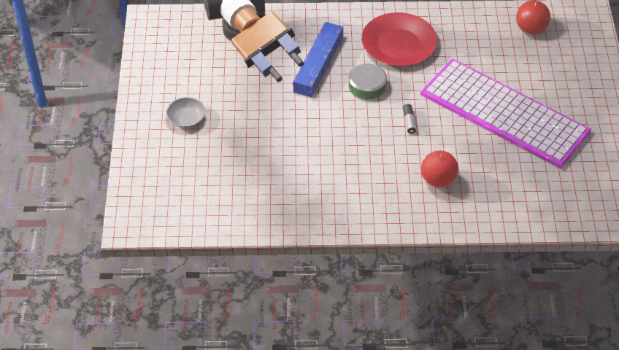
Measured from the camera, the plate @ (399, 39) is 2.97 m away.
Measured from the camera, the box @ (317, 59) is 2.89 m away.
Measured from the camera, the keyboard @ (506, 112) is 2.81 m away.
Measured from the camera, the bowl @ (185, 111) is 2.83 m away.
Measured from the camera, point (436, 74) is 2.89 m away.
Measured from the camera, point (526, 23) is 2.94 m away.
